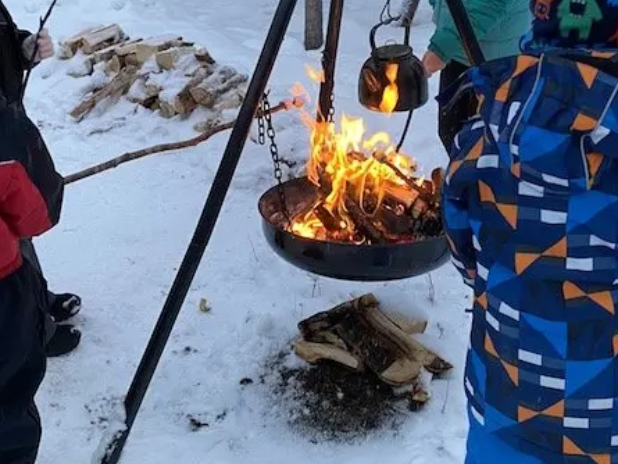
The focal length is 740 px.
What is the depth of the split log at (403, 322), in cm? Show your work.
Opposite edges: (383, 313), (427, 324)
Real size: about 23.9 cm
Size in pixels = sqrt((427 - 383)^2 + (324 - 313)^2) = 45 px
Distance from the camera = focal length * real size / size in pixels = 740 * 23.9 / 45 = 393.0 cm
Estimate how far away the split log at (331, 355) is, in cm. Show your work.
Opposite edges: (293, 352), (361, 365)
Real size: about 34.5 cm
Size in pixels = sqrt((361 - 293)^2 + (365 - 352)^2) = 69 px
Distance from the camera = focal length * real size / size in pixels = 740 * 34.5 / 69 = 370.0 cm
